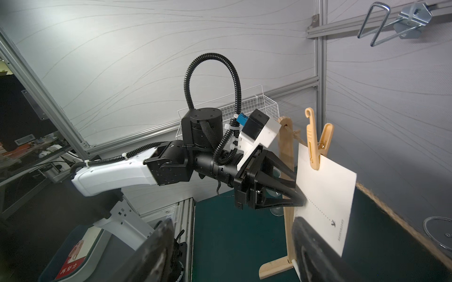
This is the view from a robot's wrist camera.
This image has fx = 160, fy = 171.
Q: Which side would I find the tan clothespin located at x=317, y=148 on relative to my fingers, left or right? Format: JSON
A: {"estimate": "right"}
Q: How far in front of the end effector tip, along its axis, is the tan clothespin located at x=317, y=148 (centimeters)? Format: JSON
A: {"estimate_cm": 11.1}
